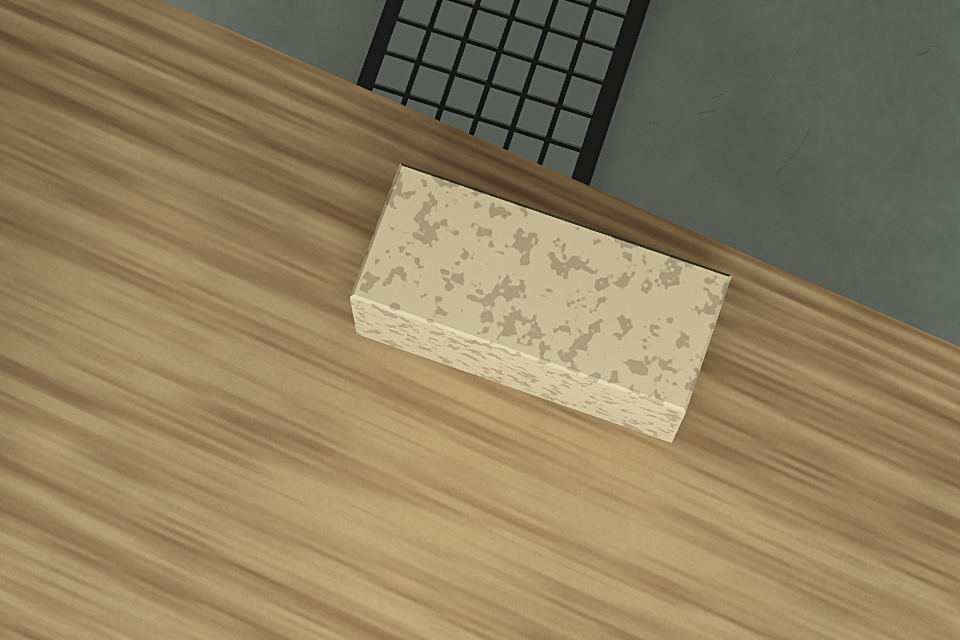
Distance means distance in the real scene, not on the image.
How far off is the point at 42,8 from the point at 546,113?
2.060ft

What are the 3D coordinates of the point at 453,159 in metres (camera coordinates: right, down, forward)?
(-0.007, -0.042, 0.634)

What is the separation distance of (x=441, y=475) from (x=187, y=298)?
7.9 cm

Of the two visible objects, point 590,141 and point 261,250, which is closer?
point 261,250

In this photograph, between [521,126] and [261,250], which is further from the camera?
[521,126]

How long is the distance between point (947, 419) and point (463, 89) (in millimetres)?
664

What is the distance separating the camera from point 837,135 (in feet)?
4.160

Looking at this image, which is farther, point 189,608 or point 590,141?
point 590,141

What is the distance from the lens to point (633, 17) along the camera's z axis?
4.158 feet

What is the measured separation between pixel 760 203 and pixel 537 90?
0.129m

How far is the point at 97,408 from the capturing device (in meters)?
0.618

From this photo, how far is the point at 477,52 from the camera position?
4.131 feet

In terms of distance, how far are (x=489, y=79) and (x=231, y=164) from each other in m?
0.635

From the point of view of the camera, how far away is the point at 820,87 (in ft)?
4.179

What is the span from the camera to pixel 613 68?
4.136ft

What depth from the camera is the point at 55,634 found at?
605 mm

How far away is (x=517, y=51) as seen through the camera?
1.259 m

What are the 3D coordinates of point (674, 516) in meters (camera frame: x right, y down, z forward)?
(0.049, 0.049, 0.613)

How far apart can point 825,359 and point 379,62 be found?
2.195ft

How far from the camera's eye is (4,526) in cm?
61.1

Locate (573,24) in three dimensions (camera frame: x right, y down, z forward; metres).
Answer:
(0.048, -0.153, 1.263)
